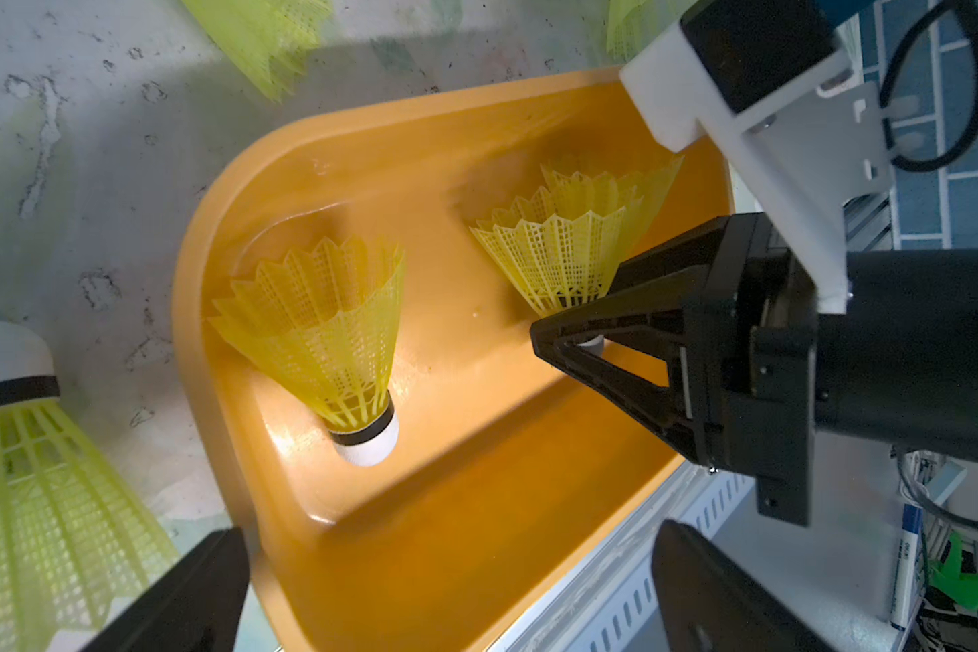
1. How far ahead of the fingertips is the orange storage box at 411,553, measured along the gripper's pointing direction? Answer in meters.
0.051 m
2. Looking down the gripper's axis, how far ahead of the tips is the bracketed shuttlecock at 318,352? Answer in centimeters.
4.8 cm
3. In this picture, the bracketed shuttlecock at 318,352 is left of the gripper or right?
Left
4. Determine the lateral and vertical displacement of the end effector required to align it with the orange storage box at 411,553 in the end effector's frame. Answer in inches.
0.6 in left, then 3.4 in down
